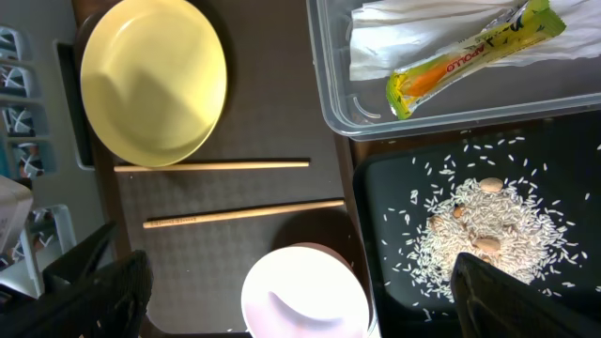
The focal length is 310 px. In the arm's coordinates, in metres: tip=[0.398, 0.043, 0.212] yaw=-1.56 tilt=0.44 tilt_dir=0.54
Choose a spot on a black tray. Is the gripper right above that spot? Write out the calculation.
Black tray: pixel (560, 145)
Spot straight below the gripper: (348, 191)
Error right in the picture ≈ 0.181 m
Error up in the picture ≈ 0.046 m
Picture right, in the arm's axes = (cos(yaw), sin(yaw)) = (cos(-1.56), sin(-1.56)) = (0.011, -1.000)
Picture up, in the arm's axes = (-sin(yaw), cos(yaw)) = (1.000, 0.011)
Move = error right × picture right + error up × picture up = 0.181 × (0.011, -1.000) + 0.046 × (1.000, 0.011) = (0.048, -0.180) m
Goal = tip + move = (0.398, 0.043) + (0.048, -0.180) = (0.446, -0.137) m
Distance to move = √(0.048² + (-0.180)²) = 0.186 m
Lined up (within 0.02 m)? 0.186 ≥ 0.02, so no
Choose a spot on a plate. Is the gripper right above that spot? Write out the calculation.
Plate: pixel (155, 74)
Spot straight below the gripper: (348, 191)
Error right in the picture ≈ -0.219 m
Error up in the picture ≈ 0.127 m
Picture right, in the arm's axes = (cos(yaw), sin(yaw)) = (cos(-1.56), sin(-1.56)) = (0.011, -1.000)
Picture up, in the arm's axes = (-sin(yaw), cos(yaw)) = (1.000, 0.011)
Move = error right × picture right + error up × picture up = -0.219 × (0.011, -1.000) + 0.127 × (1.000, 0.011) = (0.125, 0.220) m
Goal = tip + move = (0.398, 0.043) + (0.125, 0.220) = (0.523, 0.263) m
Distance to move = √(0.125² + 0.220²) = 0.253 m
Lined up (within 0.02 m)? 0.253 ≥ 0.02, so no
